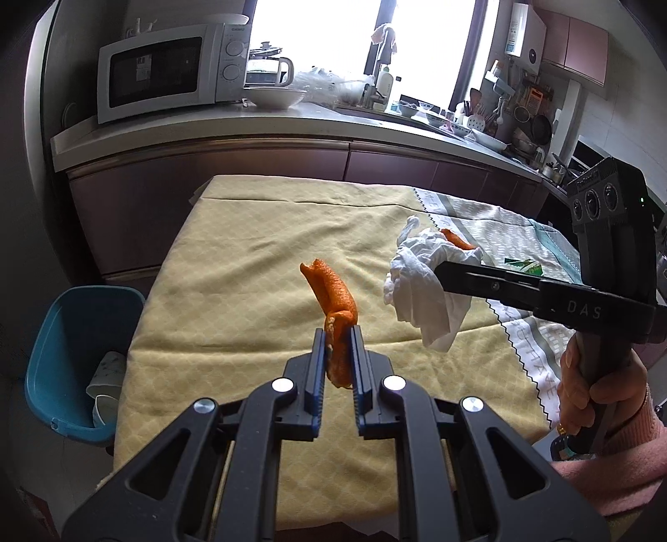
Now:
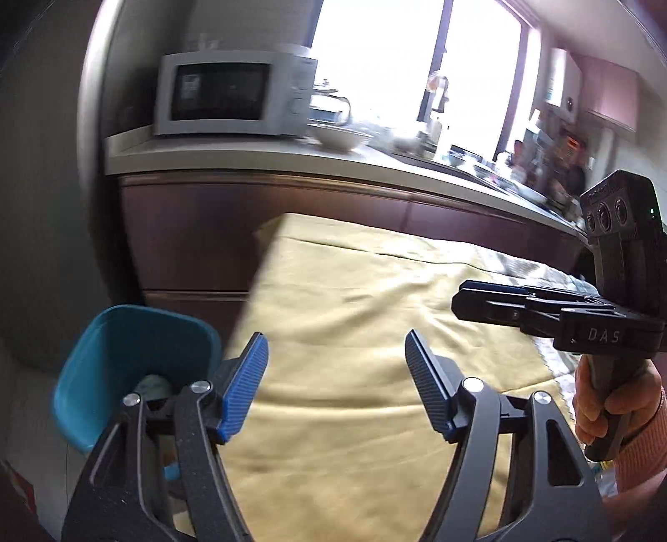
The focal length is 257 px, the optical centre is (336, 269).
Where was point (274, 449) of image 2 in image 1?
[169, 393]
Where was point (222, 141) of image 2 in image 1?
[158, 118]
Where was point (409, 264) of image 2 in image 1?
[331, 209]
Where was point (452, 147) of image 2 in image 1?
[403, 97]
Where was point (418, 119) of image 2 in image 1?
[365, 72]
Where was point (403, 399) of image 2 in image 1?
[301, 343]
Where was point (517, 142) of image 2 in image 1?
[473, 90]
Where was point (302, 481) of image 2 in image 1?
hidden
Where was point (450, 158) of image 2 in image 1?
[402, 108]
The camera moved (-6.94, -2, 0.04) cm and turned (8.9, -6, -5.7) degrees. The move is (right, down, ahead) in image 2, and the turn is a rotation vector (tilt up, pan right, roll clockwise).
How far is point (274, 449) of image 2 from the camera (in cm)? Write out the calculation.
Same point in image 1: (169, 393)
Lens distortion: too large to triangulate
Estimated depth ~ 12.8 cm
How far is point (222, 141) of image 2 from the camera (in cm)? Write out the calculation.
Same point in image 1: (158, 118)
Lens distortion: too large to triangulate
Estimated depth ~ 51.5 cm
